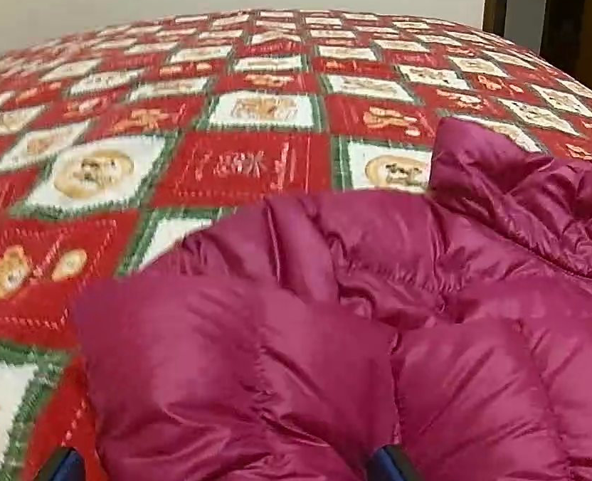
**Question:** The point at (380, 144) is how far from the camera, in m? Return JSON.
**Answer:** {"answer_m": 0.287}

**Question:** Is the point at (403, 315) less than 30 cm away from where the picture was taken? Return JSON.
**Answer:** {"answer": true}

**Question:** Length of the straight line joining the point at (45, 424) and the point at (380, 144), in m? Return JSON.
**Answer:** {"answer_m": 0.252}

